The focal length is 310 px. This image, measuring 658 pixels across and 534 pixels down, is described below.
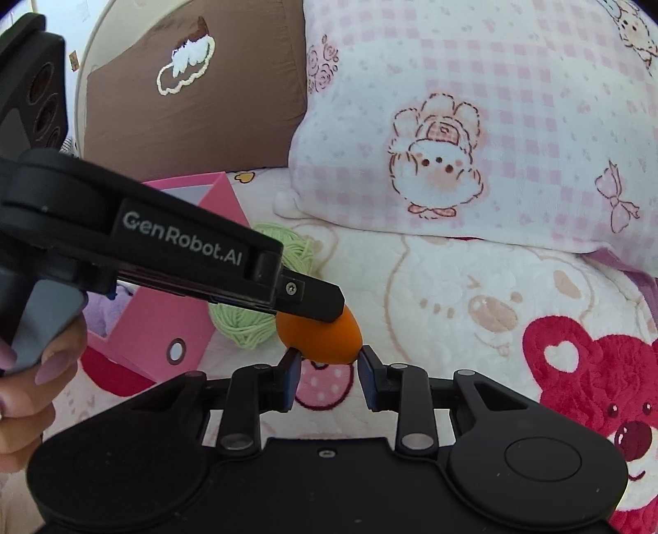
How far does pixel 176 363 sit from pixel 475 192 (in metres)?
0.315

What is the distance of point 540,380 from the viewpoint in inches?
7.29

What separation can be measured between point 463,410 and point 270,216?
0.330 metres

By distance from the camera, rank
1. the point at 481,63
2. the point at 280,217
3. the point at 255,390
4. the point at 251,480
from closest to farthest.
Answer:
the point at 251,480 < the point at 255,390 < the point at 481,63 < the point at 280,217

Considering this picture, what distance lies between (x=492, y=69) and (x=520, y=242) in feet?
0.589

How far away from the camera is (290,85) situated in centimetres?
33.3

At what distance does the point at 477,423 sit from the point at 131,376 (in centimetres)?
31.8

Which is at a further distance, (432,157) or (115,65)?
(115,65)

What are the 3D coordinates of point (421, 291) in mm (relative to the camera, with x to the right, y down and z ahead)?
(82, 6, 263)

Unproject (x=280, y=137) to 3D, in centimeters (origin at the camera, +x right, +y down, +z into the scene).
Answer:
(-6.5, -20.1, 38.6)

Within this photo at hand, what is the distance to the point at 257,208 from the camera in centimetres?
37.9

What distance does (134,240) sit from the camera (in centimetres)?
5.1

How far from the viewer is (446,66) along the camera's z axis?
0.758 feet

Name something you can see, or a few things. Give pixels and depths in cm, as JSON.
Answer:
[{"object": "orange sponge", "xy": [325, 334], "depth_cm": 12.0}, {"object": "brown pillow", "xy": [197, 94], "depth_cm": 35.5}]

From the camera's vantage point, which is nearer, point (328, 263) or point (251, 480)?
point (251, 480)

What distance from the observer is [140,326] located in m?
0.195

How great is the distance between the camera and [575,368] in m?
0.180

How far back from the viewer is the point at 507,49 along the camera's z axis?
7.75 inches
